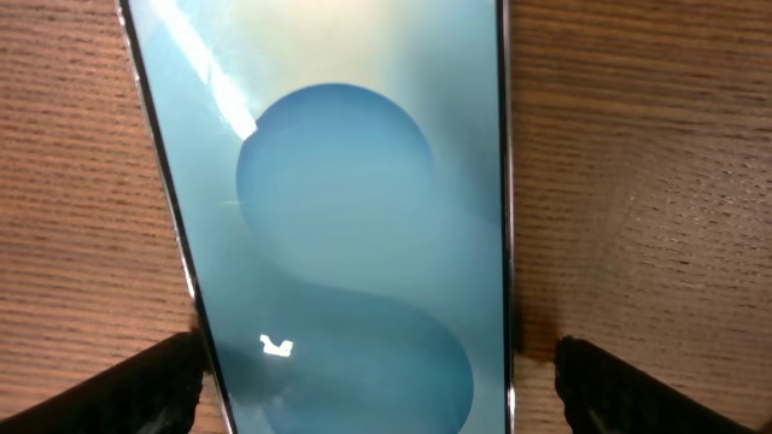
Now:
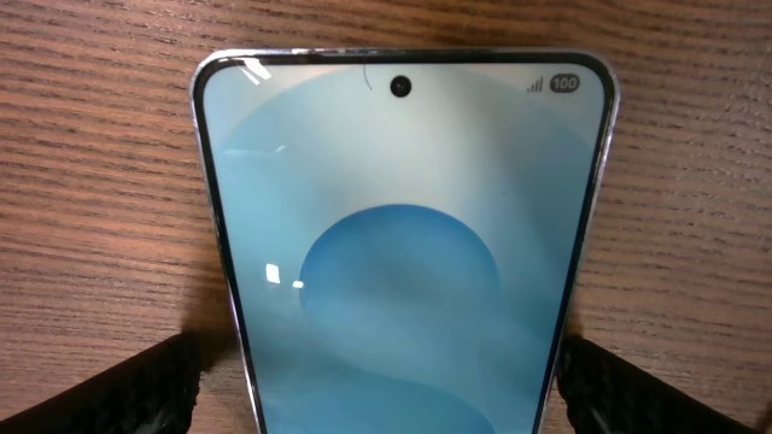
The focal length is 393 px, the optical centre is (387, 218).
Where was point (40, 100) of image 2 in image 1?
[51, 308]
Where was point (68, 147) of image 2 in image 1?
[68, 340]
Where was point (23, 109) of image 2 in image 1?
[36, 314]
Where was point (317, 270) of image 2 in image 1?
moved
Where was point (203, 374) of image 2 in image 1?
on the gripper
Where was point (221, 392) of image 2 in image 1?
out of view
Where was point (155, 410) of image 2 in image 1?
on the gripper
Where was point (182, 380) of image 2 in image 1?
on the gripper
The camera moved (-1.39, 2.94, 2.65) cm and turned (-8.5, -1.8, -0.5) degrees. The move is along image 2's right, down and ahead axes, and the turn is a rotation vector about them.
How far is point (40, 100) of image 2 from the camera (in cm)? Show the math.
In image 1: (51, 308)
Lens distortion: small
With the camera's turn undone = (51, 308) rotated by (8.5, 1.8, 0.5) degrees = (78, 244)
Shift in y = 244 - 100 = 144 px
Pixels from centre = 244 - 218 = 26 px
Depth = (focal length × move down - pixels from centre × move ahead) / shift = (393 × 2.94 - 26 × 2.65) / 144 = (1155.42 - 68.9) / 144 = 1086.52 / 144 = 7.5 cm
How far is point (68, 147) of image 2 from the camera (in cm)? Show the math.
In image 1: (68, 340)
Lens distortion: small
With the camera's turn undone = (68, 340) rotated by (8.5, 1.8, 0.5) degrees = (97, 274)
Shift in y = 274 - 147 = 127 px
Pixels from centre = 274 - 218 = 56 px
Depth = (focal length × move down - pixels from centre × move ahead) / shift = (393 × 2.94 - 56 × 2.65) / 127 = (1155.42 - 148.4) / 127 = 1007.02 / 127 = 7.9 cm
